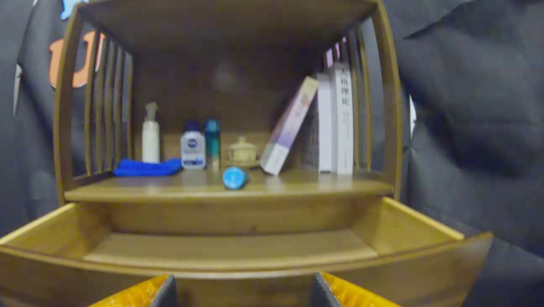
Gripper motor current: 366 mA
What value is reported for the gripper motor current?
366 mA
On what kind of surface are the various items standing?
A wooden shelf
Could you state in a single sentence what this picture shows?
The picture shows a wooden shelf unit holding bottles and other small items above an open, empty drawer, with the orange fingers of a gripper in the foreground.
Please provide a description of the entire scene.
A wooden shelf unit with slatted sides holds several bottles, a blue cloth, a small lidded pot, and some upright book-like or box-like objects, one of which is leaning. Below the shelf, an empty drawer stands open, and dark material covers the background. Two orange gripper fingers are visible at the bottom edge of the picture.
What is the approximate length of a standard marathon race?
A standard marathon is approximately 42.2 kilometres long.
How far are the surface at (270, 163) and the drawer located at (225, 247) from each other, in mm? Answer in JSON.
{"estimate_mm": 218}
